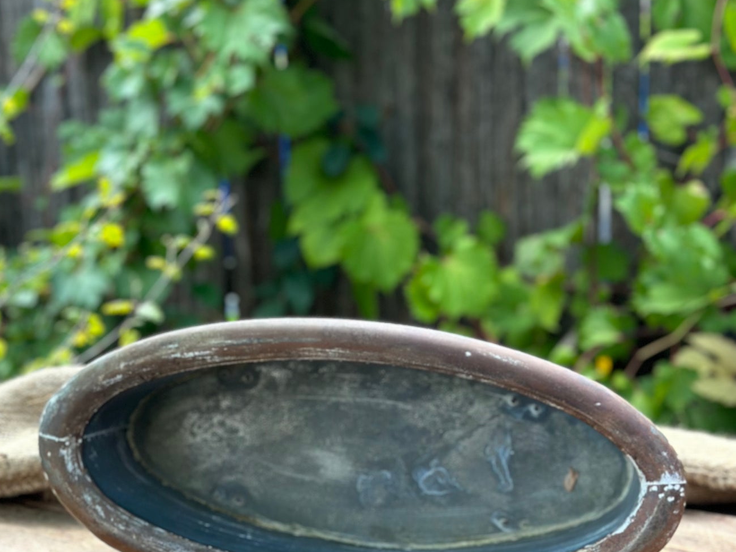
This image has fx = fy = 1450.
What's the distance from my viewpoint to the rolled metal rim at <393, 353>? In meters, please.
Around 0.589m.

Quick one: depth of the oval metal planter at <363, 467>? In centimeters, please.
Around 66.6cm.

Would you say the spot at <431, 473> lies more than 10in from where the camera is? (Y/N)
Y.

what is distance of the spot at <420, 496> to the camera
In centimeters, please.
Around 66.2cm.

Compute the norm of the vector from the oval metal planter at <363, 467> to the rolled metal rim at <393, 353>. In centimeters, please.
Around 9.2cm.

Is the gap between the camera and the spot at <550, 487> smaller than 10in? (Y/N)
N.

